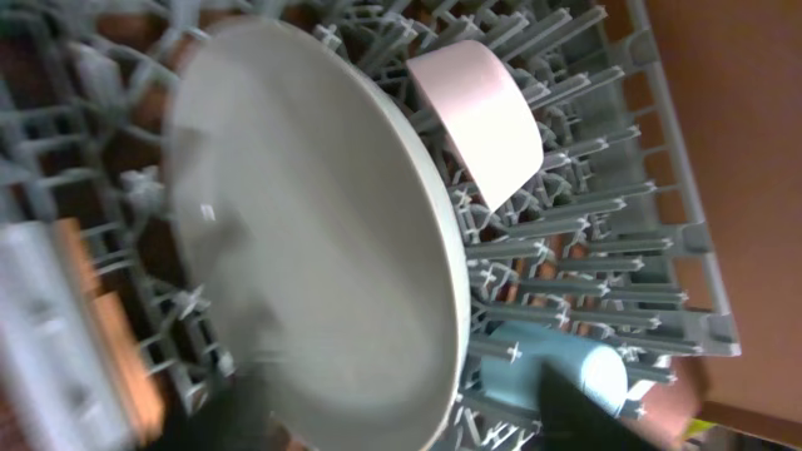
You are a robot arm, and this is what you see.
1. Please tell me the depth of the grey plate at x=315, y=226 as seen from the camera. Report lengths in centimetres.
18.3
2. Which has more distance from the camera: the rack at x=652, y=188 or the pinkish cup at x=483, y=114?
rack
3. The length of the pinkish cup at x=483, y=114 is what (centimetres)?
9.9
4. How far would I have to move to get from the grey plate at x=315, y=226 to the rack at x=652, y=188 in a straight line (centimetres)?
32.1
